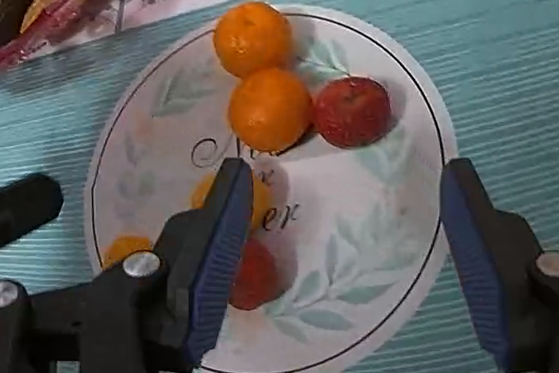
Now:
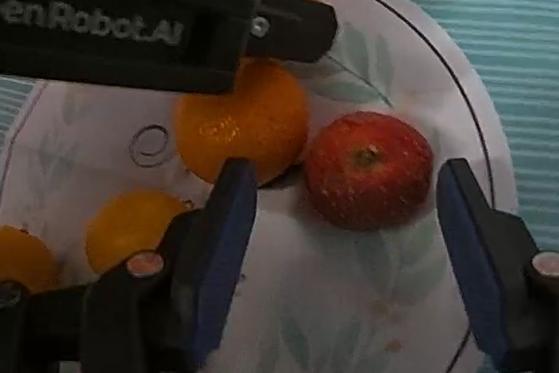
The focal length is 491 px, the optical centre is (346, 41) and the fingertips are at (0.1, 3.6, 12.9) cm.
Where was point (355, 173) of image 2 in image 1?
[346, 107]
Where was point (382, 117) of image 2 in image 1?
[352, 77]
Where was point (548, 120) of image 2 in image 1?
[457, 54]
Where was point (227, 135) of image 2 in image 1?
[264, 112]
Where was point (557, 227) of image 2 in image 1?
[485, 140]
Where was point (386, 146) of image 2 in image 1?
[360, 87]
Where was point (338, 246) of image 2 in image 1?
[347, 162]
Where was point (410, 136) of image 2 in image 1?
[371, 82]
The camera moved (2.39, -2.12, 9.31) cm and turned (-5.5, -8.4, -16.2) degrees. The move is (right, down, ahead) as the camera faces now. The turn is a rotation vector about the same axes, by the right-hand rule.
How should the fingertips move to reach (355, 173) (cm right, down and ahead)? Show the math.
Match in image 1: (346, 107)
Lens distortion: small
Corrected for the turn = (346, 107) rotated by (5.5, 8.4, 16.2) degrees = (405, 68)
Disparity in y = 68 - 173 = -105 px
Pixels from centre = 68 - 41 = 27 px
Depth = (focal length * move down - pixels from centre * move ahead) / disparity = (491 * (-2.12) - 27 * 9.31) / (-105) = (-1040.92 - 251.37) / (-105) = -1292.29 / (-105) = 12.3 cm
Right of the camera = (x - centre x) * depth / focal length = (355 - 346) * 12.3 / 491 = 0.2 cm
Down from the camera = (y - centre y) * depth / focal length = (173 - 41) * 12.3 / 491 = 3.3 cm
From the fingertips = (right, down, depth) - fingertips = (0.2, 3.3, 12.3) - (0.1, 3.6, 12.9) = (0.1, -0.3, -0.6) cm
Between the fingers? yes
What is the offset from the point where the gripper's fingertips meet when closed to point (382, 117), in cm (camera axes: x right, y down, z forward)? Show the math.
Match in image 1: (352, 77)
Lens distortion: small
Corrected for the turn = (352, 77) rotated by (5.5, 8.4, 16.2) degrees = (420, 41)
Disparity in y = 41 - 117 = -76 px
Pixels from centre = 41 - 41 = 0 px
Depth = (focal length * move down - pixels from centre * move ahead) / disparity = (491 * (-2.12) - 0 * 9.31) / (-76) = (-1040.92 - 0) / (-76) = -1040.92 / (-76) = 13.7 cm
Right of the camera = (x - centre x) * depth / focal length = (382 - 346) * 13.7 / 491 = 1.0 cm
Down from the camera = (y - centre y) * depth / focal length = (117 - 41) * 13.7 / 491 = 2.1 cm
From the fingertips = (right, down, depth) - fingertips = (1.0, 2.1, 13.7) - (0.1, 3.6, 12.9) = (0.9, -1.5, 0.8) cm
Between the fingers? maybe
